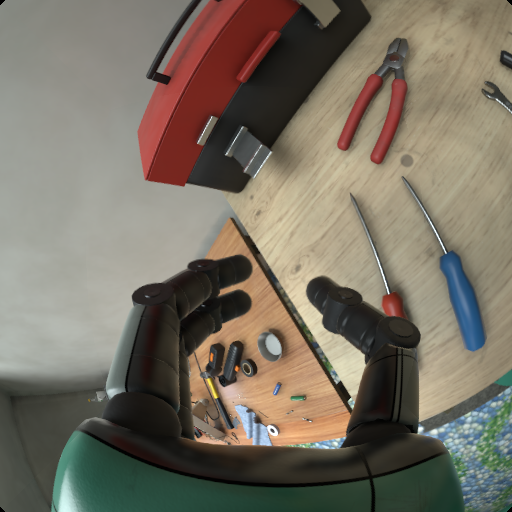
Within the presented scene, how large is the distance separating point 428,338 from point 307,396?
463 mm

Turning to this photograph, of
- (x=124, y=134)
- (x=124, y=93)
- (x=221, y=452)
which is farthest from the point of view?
(x=124, y=134)

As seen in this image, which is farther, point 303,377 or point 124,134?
point 303,377

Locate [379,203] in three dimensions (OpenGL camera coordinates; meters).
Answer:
(0.117, 0.050, -0.177)

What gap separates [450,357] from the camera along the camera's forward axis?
121mm

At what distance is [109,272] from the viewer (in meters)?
0.666

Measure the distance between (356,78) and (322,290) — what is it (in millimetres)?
251

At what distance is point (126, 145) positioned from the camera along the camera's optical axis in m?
0.393

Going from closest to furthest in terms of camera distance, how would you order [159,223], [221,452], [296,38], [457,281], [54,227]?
[221,452] → [457,281] → [296,38] → [54,227] → [159,223]

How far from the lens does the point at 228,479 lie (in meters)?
0.018

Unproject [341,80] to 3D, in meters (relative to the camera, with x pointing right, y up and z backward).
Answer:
(0.105, 0.215, -0.188)

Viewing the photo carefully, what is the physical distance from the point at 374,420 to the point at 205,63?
0.858ft

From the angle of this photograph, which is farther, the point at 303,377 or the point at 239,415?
the point at 239,415

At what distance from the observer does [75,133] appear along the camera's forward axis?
29.5 centimetres

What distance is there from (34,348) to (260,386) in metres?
1.307

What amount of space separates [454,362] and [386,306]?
94 millimetres

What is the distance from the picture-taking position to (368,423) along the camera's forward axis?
1.58 inches

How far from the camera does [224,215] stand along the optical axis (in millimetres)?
759

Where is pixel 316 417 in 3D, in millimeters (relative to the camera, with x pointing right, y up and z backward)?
(166, -443, -461)

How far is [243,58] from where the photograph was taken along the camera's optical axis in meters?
0.153

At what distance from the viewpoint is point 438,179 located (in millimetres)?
133

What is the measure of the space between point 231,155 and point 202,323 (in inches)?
8.30

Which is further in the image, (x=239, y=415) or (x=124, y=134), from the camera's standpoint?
(x=239, y=415)
